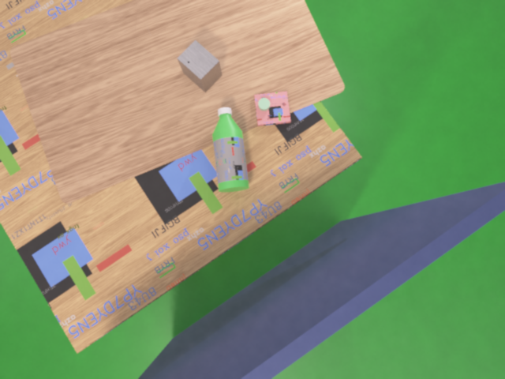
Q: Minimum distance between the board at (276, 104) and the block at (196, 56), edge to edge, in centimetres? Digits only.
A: 9
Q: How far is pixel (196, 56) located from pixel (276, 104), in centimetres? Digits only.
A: 20
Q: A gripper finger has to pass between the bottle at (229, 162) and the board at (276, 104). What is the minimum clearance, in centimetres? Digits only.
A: 4
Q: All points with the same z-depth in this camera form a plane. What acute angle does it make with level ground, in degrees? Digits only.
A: 8
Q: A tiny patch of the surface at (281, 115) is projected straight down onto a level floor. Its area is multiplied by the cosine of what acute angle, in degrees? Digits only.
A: 0
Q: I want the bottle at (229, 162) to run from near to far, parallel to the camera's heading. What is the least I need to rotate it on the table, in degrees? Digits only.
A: 3
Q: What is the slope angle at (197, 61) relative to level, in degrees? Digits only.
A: 0
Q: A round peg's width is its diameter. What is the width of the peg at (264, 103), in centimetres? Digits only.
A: 3
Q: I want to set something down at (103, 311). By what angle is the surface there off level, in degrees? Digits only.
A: 0
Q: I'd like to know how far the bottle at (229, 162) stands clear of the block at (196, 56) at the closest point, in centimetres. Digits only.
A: 6
